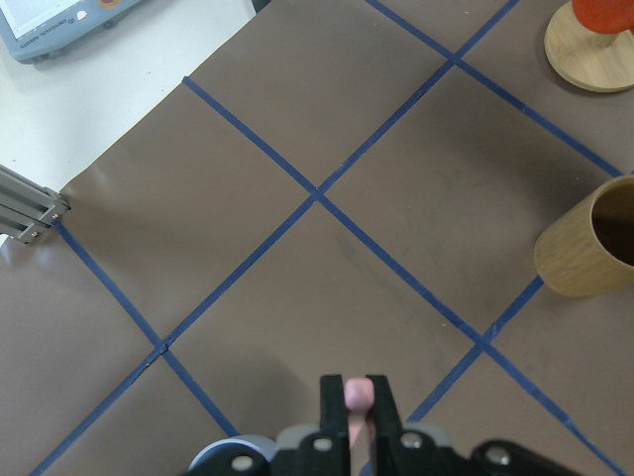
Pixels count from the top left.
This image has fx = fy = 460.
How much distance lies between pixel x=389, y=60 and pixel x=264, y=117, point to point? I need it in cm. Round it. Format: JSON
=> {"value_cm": 17}
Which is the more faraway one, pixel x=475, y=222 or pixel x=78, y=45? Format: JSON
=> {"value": "pixel x=78, y=45"}
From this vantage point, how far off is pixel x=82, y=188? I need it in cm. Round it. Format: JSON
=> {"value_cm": 57}
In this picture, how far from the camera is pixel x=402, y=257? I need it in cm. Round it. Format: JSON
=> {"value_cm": 50}
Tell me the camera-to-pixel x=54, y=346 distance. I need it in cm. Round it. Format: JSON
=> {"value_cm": 52}
